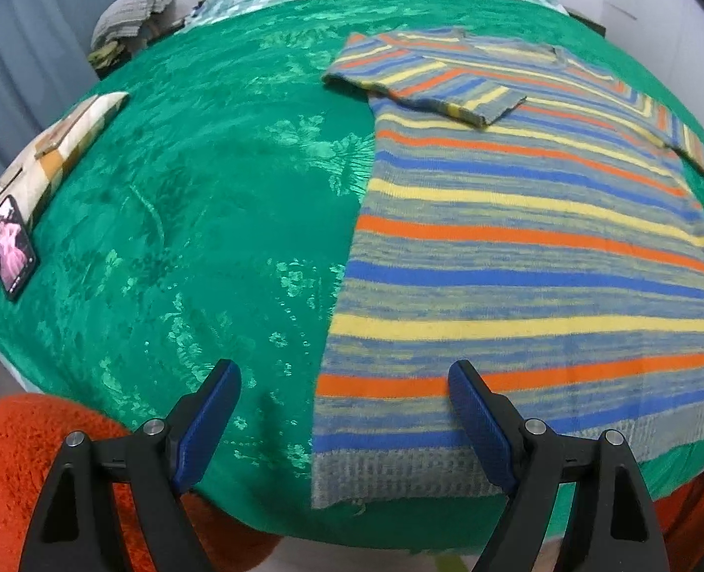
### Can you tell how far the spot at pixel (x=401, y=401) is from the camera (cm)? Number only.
10.9

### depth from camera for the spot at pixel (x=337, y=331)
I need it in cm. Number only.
12.4

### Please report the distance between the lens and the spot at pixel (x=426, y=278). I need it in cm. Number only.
13.0

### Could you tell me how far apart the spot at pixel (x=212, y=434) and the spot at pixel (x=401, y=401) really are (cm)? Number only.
6.8

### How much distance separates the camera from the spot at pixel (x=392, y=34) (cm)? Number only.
27.7

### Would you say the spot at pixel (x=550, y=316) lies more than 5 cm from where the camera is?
yes

